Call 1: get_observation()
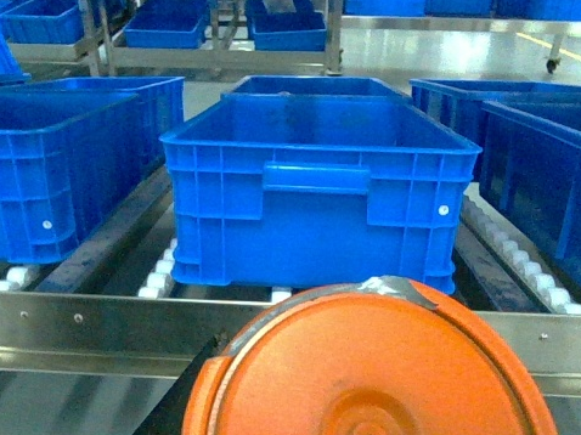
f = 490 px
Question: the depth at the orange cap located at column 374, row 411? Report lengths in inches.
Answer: about 2.6 inches

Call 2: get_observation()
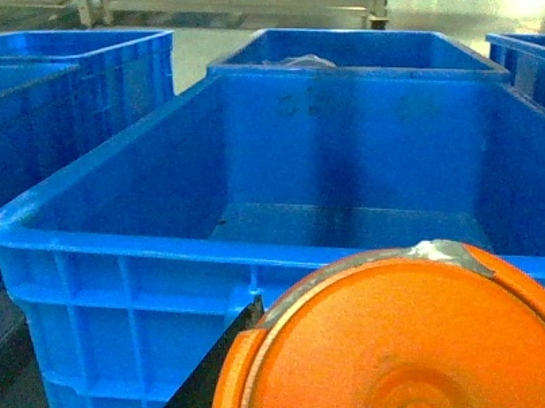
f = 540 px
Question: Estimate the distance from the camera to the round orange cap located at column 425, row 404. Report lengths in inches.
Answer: about 2.4 inches

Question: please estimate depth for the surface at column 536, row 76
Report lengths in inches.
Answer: about 30.8 inches

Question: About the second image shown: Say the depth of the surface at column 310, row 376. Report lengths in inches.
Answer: about 2.5 inches

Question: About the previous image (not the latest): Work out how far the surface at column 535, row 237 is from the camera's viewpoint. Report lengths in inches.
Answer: about 27.7 inches

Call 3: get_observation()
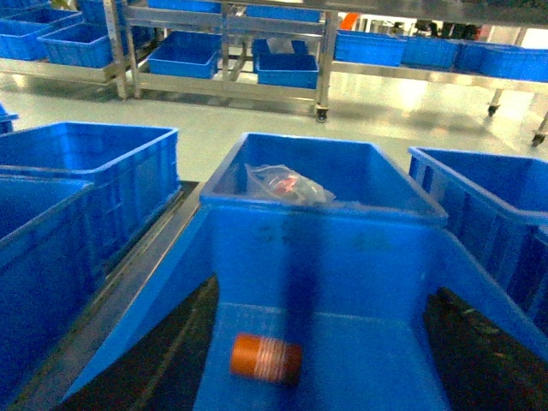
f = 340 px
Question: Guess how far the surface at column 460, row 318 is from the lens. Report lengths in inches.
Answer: about 3.3 inches

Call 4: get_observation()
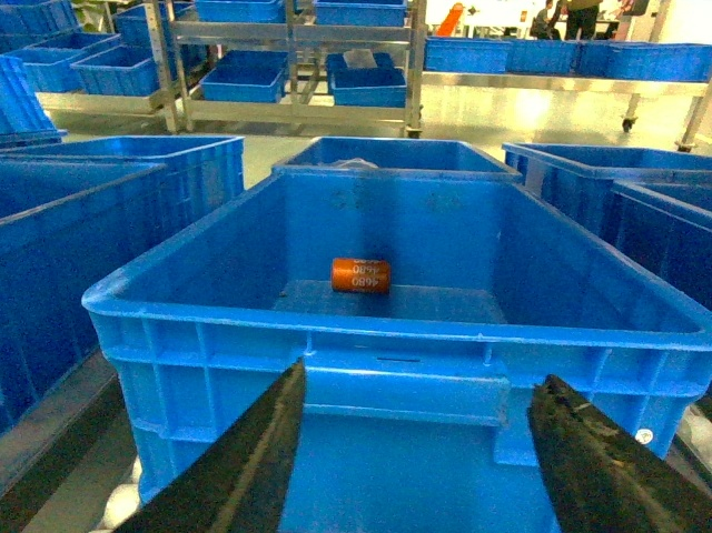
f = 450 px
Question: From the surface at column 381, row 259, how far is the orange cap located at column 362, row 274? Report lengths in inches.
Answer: about 1.8 inches

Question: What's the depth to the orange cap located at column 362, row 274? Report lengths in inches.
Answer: about 23.7 inches

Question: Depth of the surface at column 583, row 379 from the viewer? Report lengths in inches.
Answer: about 8.4 inches

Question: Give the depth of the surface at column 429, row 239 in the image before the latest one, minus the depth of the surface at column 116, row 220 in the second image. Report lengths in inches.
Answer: 4.6 inches

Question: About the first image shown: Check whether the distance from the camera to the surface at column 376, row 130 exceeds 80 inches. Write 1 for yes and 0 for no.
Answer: 0

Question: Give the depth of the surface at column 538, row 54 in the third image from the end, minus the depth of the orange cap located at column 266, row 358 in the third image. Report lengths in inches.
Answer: 14.6 inches

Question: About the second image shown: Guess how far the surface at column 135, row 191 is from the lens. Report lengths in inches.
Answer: about 14.5 inches

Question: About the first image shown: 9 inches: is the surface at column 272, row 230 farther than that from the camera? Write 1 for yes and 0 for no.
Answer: 1

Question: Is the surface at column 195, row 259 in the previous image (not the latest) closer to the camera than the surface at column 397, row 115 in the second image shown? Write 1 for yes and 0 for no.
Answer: 1

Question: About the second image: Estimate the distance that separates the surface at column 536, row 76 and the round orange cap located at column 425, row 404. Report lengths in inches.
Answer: about 33.2 inches

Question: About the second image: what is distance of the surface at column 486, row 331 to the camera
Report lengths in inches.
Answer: about 2.4 inches

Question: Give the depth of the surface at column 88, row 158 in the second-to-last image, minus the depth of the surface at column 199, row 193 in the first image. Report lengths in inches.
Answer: 17.3 inches

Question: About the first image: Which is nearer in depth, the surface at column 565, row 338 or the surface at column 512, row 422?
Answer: the surface at column 512, row 422

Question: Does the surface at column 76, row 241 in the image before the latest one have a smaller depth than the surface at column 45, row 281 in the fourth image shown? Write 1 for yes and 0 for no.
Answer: 0

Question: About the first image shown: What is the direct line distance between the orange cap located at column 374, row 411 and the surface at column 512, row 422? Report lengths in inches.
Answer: about 0.8 inches

